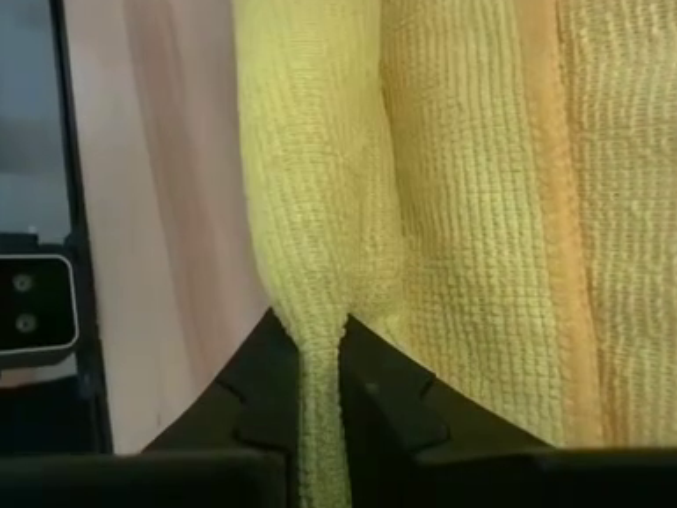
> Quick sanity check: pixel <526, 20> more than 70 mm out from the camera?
yes
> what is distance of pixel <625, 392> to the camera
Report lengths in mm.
Roughly 99 mm from the viewpoint.
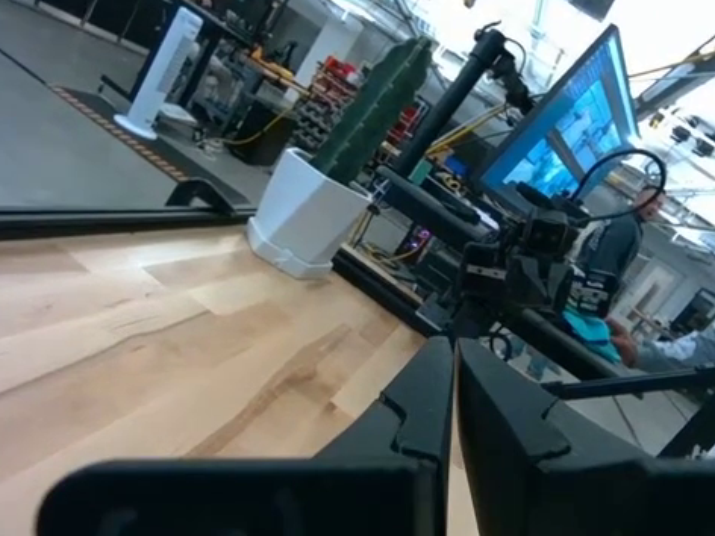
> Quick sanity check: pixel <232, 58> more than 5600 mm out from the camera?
no
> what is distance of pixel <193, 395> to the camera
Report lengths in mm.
Roughly 312 mm from the viewpoint.
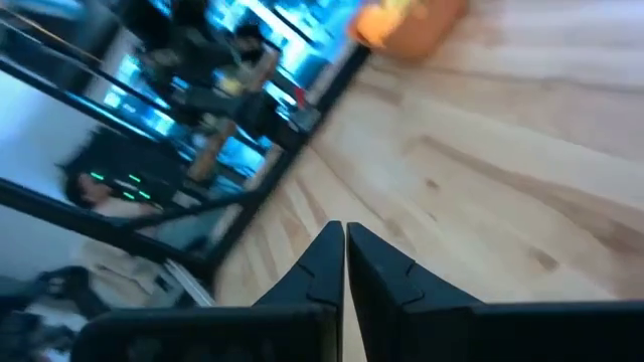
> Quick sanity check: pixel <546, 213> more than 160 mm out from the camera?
yes
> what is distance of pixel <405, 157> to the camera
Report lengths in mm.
Roughly 432 mm from the viewpoint.
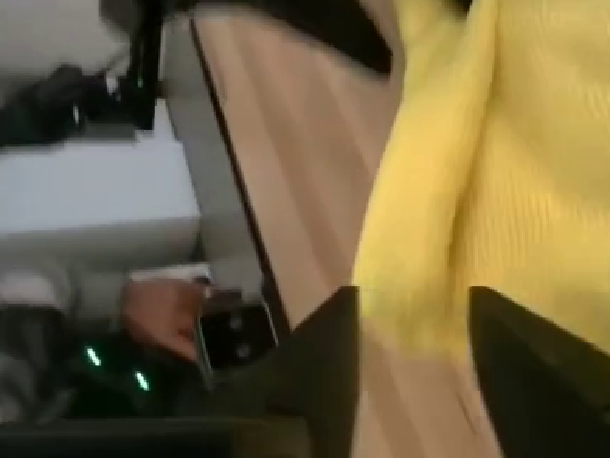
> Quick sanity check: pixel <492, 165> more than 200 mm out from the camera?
no
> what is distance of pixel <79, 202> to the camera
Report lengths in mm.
Roughly 2604 mm from the viewpoint.
